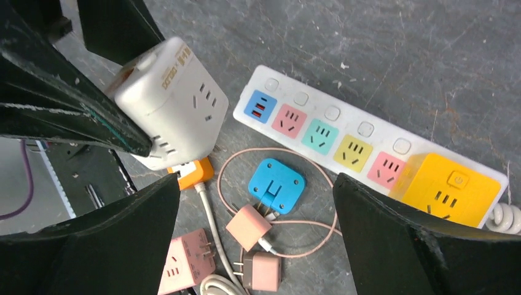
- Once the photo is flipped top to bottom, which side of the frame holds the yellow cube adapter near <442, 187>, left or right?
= right
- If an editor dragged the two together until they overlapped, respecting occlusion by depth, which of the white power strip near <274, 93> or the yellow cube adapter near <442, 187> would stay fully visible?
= the yellow cube adapter
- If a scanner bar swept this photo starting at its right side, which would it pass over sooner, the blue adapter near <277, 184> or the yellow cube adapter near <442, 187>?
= the yellow cube adapter
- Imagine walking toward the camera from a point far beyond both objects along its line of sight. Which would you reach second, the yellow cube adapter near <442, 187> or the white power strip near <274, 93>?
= the yellow cube adapter
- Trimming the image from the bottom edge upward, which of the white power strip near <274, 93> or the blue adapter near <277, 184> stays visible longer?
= the white power strip
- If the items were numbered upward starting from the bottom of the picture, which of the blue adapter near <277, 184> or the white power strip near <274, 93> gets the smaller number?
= the blue adapter
